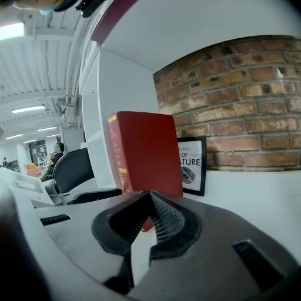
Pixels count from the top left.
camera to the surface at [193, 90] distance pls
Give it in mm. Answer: 297 mm.
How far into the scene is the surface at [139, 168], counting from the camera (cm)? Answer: 17.1 cm.
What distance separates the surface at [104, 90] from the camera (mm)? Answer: 177 mm.
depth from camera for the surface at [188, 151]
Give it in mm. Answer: 295 mm.
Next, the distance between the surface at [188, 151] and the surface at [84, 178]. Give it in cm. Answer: 53.8 cm.
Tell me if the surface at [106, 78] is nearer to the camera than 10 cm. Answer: No.
